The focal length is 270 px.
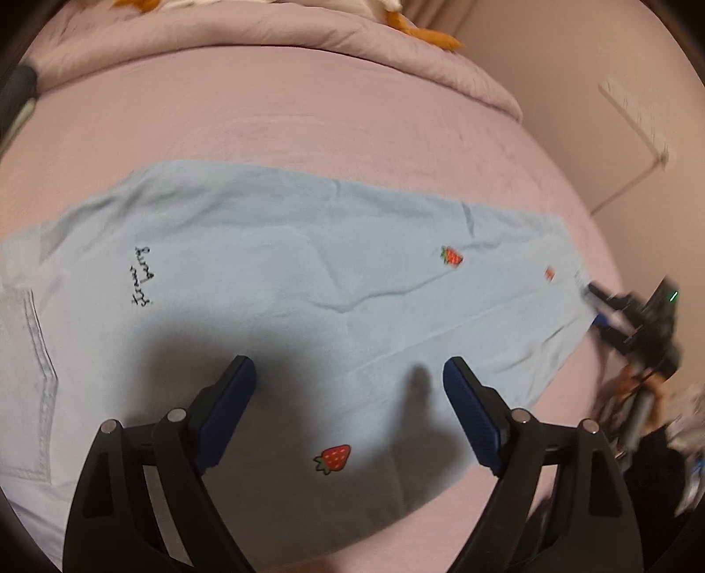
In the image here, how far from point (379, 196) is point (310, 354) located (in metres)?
0.120

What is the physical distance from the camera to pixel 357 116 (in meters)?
0.240

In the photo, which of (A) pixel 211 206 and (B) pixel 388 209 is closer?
(A) pixel 211 206

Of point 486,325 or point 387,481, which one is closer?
point 387,481

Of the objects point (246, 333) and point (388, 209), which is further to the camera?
point (388, 209)

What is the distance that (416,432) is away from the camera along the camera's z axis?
4.53 inches

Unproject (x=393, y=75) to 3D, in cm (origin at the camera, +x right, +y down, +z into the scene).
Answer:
(7.2, -37.4, 36.5)

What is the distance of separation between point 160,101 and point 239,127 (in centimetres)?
11.0

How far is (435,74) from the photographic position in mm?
426

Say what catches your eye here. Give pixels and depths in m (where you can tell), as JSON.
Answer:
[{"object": "rolled duvet", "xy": [273, 31]}, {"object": "pink bed", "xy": [308, 118], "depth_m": 0.210}]

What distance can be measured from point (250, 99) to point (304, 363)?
9.62 inches

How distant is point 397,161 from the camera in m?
0.220

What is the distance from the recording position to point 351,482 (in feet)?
0.311

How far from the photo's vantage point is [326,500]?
8.7 cm

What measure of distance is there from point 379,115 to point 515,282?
0.742 feet

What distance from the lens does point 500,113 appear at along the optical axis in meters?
0.552

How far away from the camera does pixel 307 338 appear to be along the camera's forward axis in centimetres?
11.9

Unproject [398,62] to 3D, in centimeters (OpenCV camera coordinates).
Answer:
(8.9, -43.5, 38.5)
